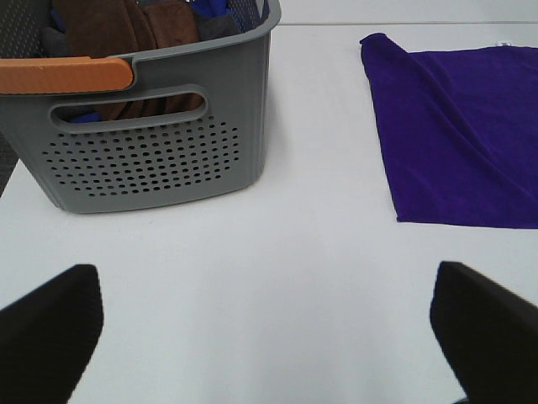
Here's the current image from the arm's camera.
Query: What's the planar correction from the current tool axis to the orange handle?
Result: 15 centimeters left / 4 centimeters up
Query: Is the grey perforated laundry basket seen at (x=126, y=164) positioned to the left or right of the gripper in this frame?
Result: left
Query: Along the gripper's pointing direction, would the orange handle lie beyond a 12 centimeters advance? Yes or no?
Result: yes
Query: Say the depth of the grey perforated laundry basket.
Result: 40 centimeters
